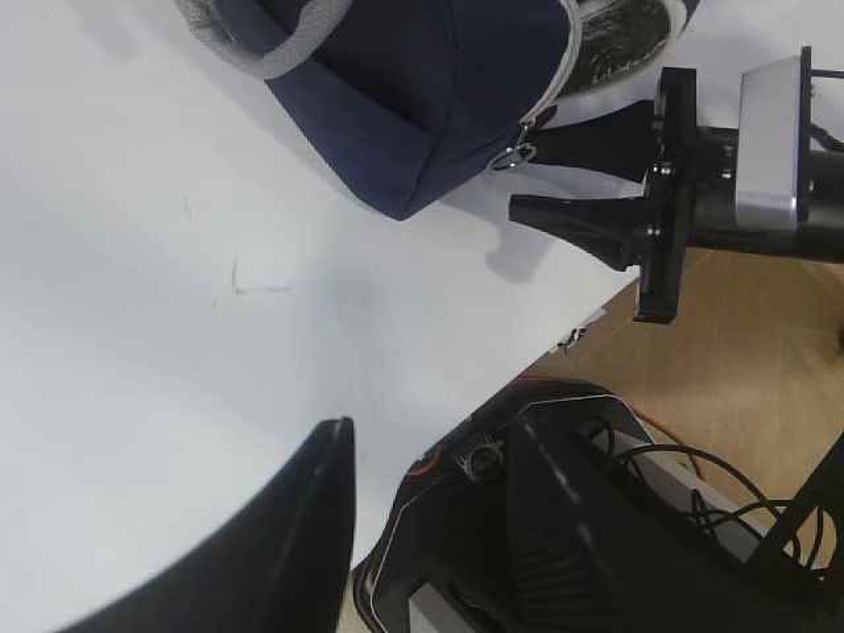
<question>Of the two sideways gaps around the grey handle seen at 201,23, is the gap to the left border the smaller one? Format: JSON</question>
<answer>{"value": "yes"}</answer>
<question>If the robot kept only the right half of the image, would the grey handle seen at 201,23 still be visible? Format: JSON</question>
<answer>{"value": "no"}</answer>
